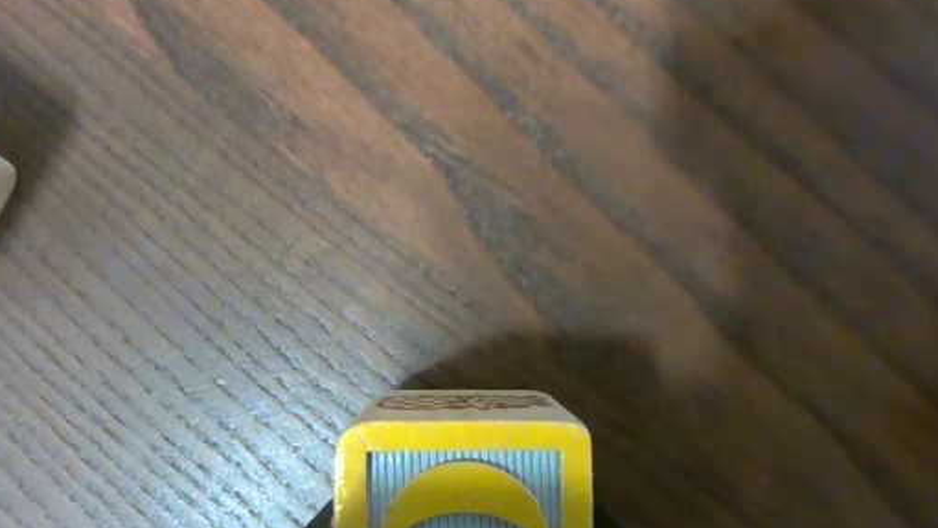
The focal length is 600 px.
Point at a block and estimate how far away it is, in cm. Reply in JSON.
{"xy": [462, 466], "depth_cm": 7.2}
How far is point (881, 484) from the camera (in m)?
0.095
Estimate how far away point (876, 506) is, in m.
0.095
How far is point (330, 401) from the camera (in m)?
0.103
